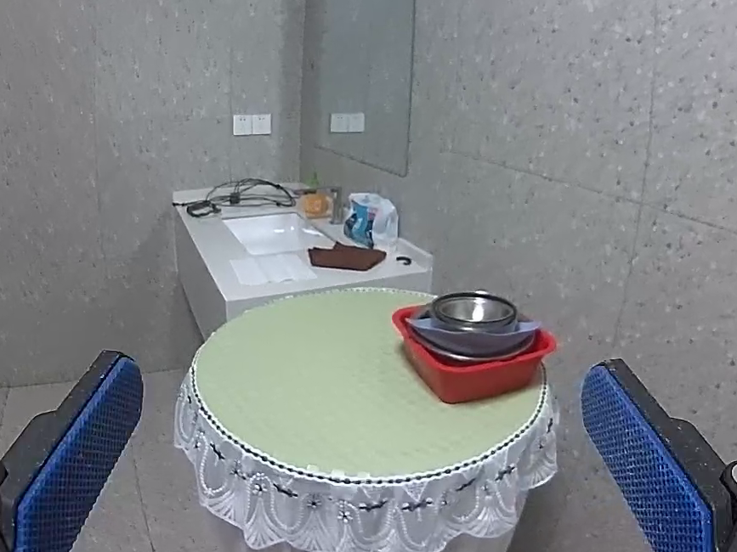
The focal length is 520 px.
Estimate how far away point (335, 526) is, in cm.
57.4
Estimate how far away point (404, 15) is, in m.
1.525
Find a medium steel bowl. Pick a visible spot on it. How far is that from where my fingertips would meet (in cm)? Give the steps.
Where the fingertips would meet: at (355, 336), depth ≈ 13.1 cm
Medium steel bowl: at (478, 310), depth ≈ 81.2 cm
Forward = object depth - fingertip depth = 81.2 - 13.1 = 68.1 cm
Right of the fingertips ≈ 19.5 cm
Down from the fingertips ≈ 14.2 cm
Straight-line distance = √(forward² + right² + down²) = √(68.1² + 19.5² + 14.2²) = 72.2 cm
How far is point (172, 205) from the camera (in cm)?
219.4
